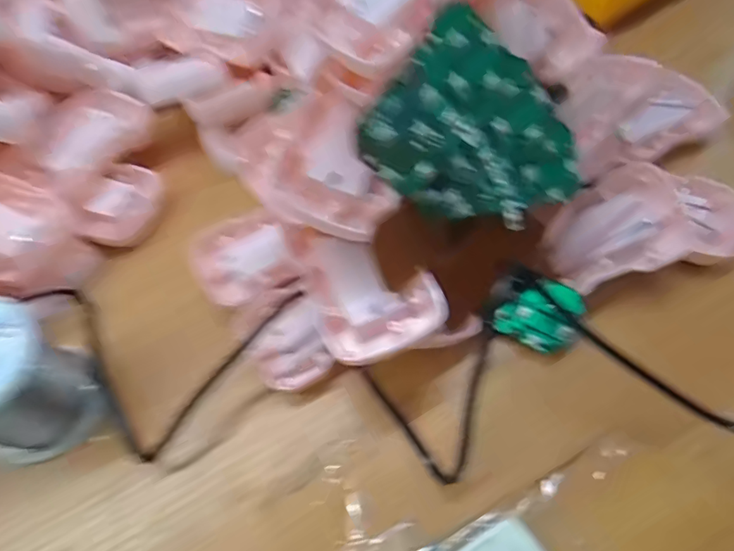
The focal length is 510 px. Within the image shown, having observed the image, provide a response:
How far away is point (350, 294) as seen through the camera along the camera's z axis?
0.771 ft

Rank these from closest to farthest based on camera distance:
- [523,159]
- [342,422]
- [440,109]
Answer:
[440,109], [523,159], [342,422]

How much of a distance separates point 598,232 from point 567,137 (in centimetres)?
6.4

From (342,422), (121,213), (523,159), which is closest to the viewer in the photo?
(523,159)

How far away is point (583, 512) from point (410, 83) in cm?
20.7

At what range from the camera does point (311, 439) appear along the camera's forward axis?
258 millimetres

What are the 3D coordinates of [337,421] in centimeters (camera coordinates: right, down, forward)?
(-1.5, 7.6, 26.3)

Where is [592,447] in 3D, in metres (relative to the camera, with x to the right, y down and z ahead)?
(0.111, 0.085, 0.240)

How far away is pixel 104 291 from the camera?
1.003 feet

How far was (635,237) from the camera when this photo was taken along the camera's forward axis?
10.24 inches

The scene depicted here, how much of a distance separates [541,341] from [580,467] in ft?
0.210

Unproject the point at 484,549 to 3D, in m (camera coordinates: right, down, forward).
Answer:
(0.052, 0.121, 0.217)

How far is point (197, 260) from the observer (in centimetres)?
30.0

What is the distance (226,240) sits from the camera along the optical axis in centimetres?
30.7

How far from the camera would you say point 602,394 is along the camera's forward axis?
0.242 metres

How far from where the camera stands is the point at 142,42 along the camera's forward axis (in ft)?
1.188

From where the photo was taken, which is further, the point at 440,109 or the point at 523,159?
the point at 523,159

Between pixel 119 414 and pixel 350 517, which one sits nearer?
pixel 350 517

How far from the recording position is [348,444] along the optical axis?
253 mm

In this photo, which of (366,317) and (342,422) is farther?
(342,422)

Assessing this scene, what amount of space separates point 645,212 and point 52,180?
0.346 meters

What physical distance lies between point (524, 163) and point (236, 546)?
0.219 metres

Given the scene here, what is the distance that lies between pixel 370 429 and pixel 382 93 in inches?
6.29
